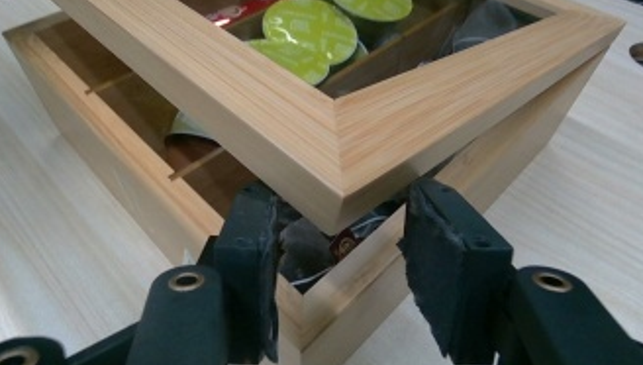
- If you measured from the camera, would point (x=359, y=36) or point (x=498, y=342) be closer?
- It looks like point (x=498, y=342) is nearer.
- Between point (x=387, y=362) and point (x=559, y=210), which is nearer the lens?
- Point (x=387, y=362).
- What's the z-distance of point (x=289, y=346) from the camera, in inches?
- Roughly 5.0 inches from the viewpoint.
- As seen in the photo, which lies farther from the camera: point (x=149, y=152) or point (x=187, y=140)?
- Point (x=187, y=140) is further away.
